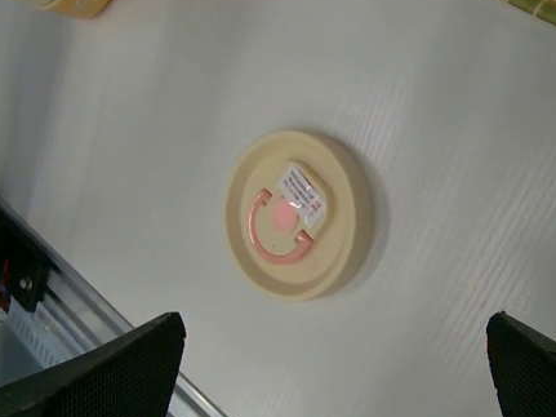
> Give the distance from the end effector fingertips to the cream round lid at 299,200.
Around 18.9 cm
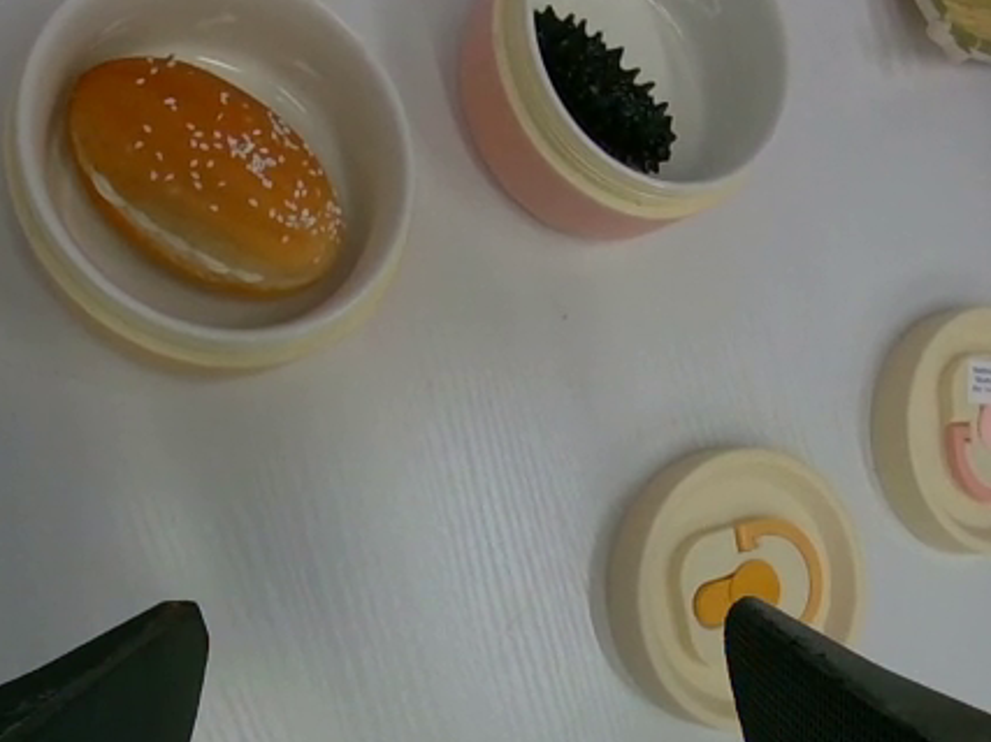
> Give the distance from the end effector fingertips to the sesame bun at 203,179.
Around 15.8 cm
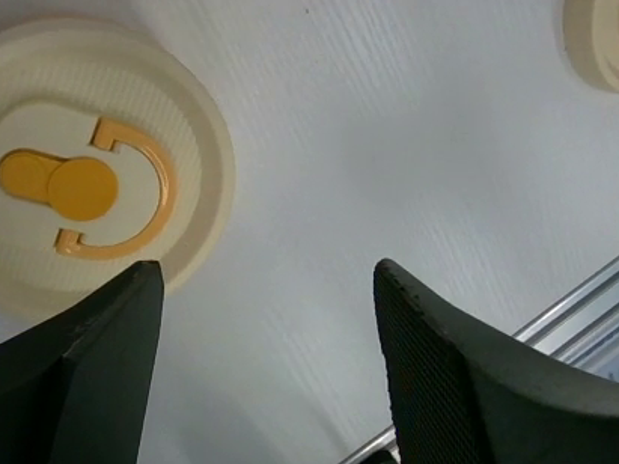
> Give the distance from the end effector fingertips to the cream round lid at 73,157.
Around 9.8 cm
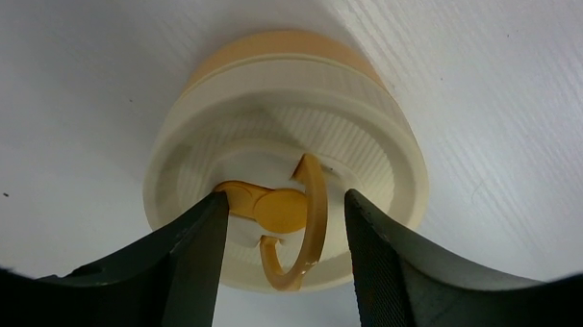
> Give the distance from the end effector fingertips to the cream round lid at 280,96.
Around 4.2 cm
